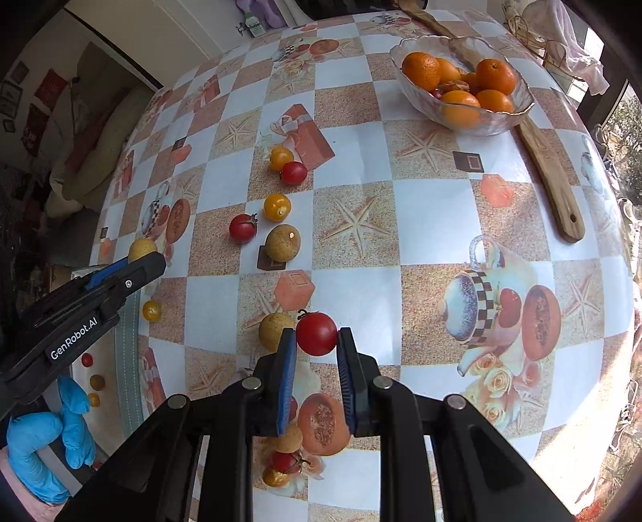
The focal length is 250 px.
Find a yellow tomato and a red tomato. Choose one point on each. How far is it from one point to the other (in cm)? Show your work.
Yellow tomato: pixel (277, 205), depth ≈ 18.1 cm
Red tomato: pixel (244, 225), depth ≈ 18.3 cm
Offset in the image plane ≈ 3.0 cm
Depth offset = 18.3 − 18.1 = 0.2 cm
Distance = √(offset in the image plane² + depth offset²) = √(3.0² + 0.2²) = 3.0 cm
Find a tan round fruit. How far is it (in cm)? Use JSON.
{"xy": [271, 329], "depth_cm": 15.5}
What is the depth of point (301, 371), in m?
0.168
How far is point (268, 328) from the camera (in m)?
0.156
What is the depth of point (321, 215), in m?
0.184
